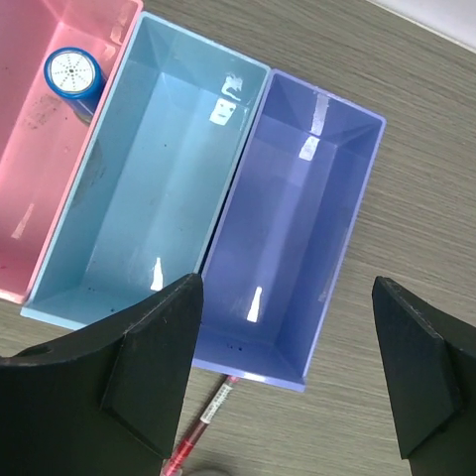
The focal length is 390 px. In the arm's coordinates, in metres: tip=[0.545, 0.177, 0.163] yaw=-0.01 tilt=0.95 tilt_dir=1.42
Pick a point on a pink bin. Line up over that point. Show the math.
Pink bin: at (30, 138)
Spot straight below the gripper: (251, 273)
Error right in the image: about -0.148 m
Error up in the image: about 0.088 m
Image right, in the arm's axes = (cos(yaw), sin(yaw)) = (cos(-0.01), sin(-0.01)) = (1.000, -0.010)
Image up, in the arm's axes = (-sin(yaw), cos(yaw)) = (0.010, 1.000)
Move = error right * image right + error up * image up = -0.148 * (1.000, -0.010) + 0.088 * (0.010, 1.000) = (-0.147, 0.089) m
Target = tip + move = (0.545, 0.177) + (-0.147, 0.089) = (0.398, 0.266) m
Distance to move = sqrt((-0.147)^2 + 0.089^2) = 0.172 m
Lined up to begin with (within 0.02 m)? 0.172 >= 0.02, so no
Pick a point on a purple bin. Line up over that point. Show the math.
Purple bin: at (286, 225)
Spot straight below the gripper: (251, 273)
Error right in the image: about 0.025 m
Error up in the image: about 0.035 m
Image right, in the arm's axes = (cos(yaw), sin(yaw)) = (cos(-0.01), sin(-0.01)) = (1.000, -0.010)
Image up, in the arm's axes = (-sin(yaw), cos(yaw)) = (0.010, 1.000)
Move = error right * image right + error up * image up = 0.025 * (1.000, -0.010) + 0.035 * (0.010, 1.000) = (0.025, 0.035) m
Target = tip + move = (0.545, 0.177) + (0.025, 0.035) = (0.570, 0.212) m
Distance to move = sqrt(0.025^2 + 0.035^2) = 0.043 m
Lined up to begin with (within 0.02 m)? 0.043 >= 0.02, so no
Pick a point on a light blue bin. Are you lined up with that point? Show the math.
Light blue bin: at (143, 208)
Spot straight below the gripper: (251, 273)
Error right in the image: about -0.075 m
Error up in the image: about 0.044 m
Image right, in the arm's axes = (cos(yaw), sin(yaw)) = (cos(-0.01), sin(-0.01)) = (1.000, -0.010)
Image up, in the arm's axes = (-sin(yaw), cos(yaw)) = (0.010, 1.000)
Move = error right * image right + error up * image up = -0.075 * (1.000, -0.010) + 0.044 * (0.010, 1.000) = (-0.075, 0.045) m
Target = tip + move = (0.545, 0.177) + (-0.075, 0.045) = (0.470, 0.222) m
Distance to move = sqrt((-0.075)^2 + 0.045^2) = 0.087 m
Lined up (within 0.02 m)? 0.087 >= 0.02, so no
